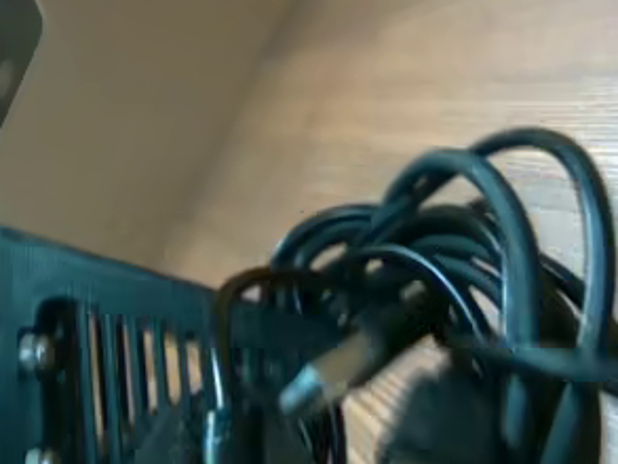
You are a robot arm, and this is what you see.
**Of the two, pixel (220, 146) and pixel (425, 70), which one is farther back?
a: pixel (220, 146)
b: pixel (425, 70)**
a

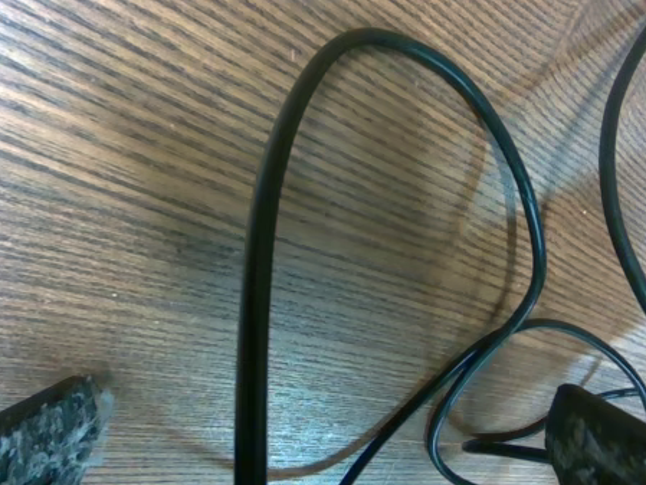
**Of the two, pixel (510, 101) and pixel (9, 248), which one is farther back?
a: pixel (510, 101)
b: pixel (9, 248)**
a

